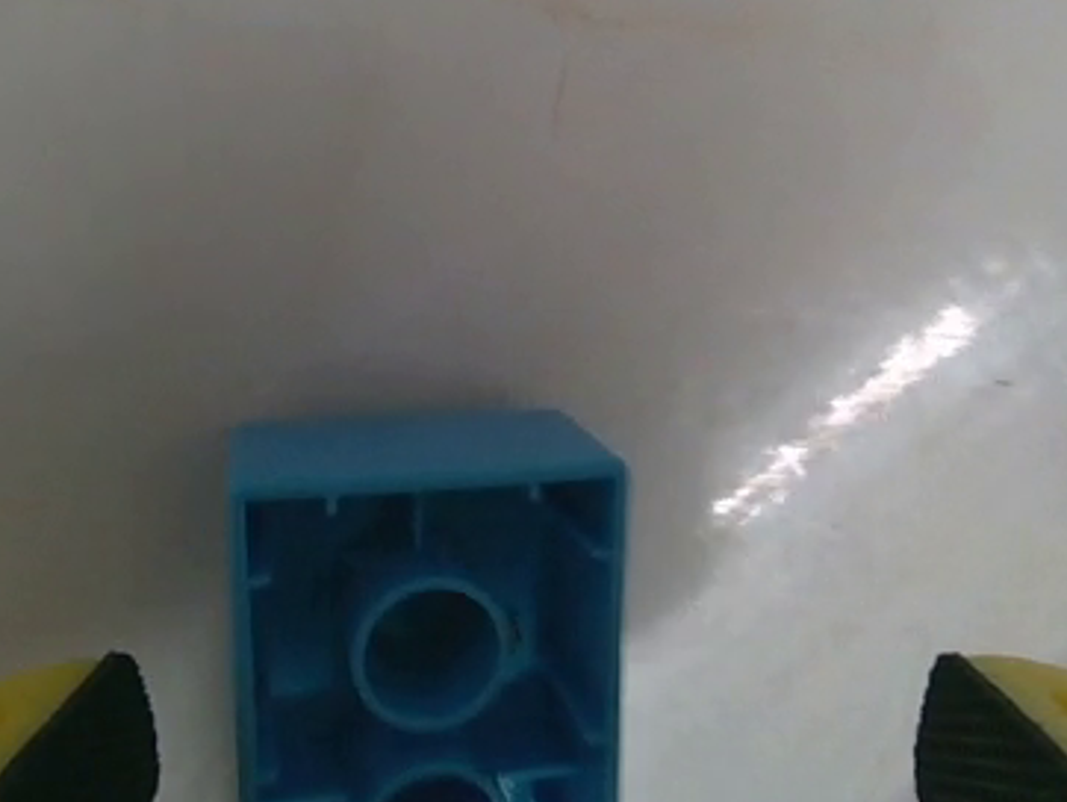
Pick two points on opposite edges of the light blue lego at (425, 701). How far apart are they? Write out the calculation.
Physical size ≈ 3.1 cm
Edges: (234, 701), (620, 701)
Apparent size = 620 − 234 = 386 px
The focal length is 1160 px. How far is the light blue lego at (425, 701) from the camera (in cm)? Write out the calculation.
Distance = focal length × physical size / apparent size = 1160 × 3.1 / 386 = 9.3 cm
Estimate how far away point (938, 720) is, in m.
0.09
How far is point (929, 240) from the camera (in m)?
0.12
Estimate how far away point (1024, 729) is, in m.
0.08
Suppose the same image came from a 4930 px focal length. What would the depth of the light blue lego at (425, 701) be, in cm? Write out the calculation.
Distance = focal length × physical size / apparent size = 4930 × 3.1 / 386 = 39.6 cm
